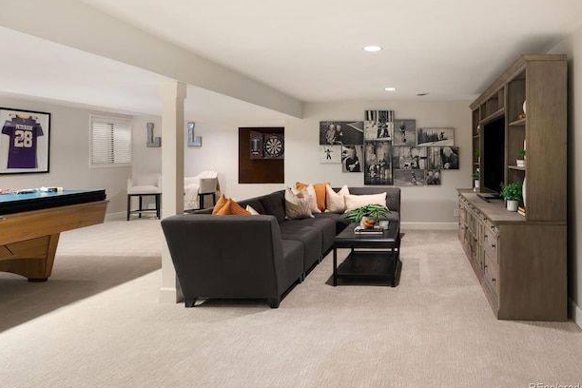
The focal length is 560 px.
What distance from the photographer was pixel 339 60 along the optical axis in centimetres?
546

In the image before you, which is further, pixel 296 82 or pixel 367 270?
pixel 296 82

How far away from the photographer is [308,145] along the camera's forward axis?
9.77m

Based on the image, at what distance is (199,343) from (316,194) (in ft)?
16.1

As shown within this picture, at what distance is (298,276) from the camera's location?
5268 mm

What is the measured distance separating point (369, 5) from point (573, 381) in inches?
98.3

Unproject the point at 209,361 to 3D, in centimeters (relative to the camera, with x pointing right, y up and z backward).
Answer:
(-49, -102, -340)

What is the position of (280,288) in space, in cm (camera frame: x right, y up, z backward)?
(-9, -78, -460)

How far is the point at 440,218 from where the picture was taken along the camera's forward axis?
9.45 metres

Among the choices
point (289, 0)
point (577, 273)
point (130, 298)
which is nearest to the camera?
point (289, 0)

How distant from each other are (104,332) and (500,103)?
4455mm

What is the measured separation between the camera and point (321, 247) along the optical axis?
6.54 metres

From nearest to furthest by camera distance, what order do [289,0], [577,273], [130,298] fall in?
1. [289,0]
2. [577,273]
3. [130,298]

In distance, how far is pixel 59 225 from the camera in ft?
16.4

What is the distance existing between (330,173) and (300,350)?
20.7 ft

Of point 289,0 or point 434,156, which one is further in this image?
point 434,156

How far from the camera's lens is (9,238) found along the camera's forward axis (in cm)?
441

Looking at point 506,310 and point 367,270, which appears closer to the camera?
point 506,310

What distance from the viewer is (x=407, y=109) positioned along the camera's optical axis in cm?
943

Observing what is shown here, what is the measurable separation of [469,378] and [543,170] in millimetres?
1875

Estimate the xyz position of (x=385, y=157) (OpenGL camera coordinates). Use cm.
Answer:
(161, 62, -951)

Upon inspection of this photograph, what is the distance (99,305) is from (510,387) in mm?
3316

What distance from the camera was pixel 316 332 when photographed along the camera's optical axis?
3963 mm
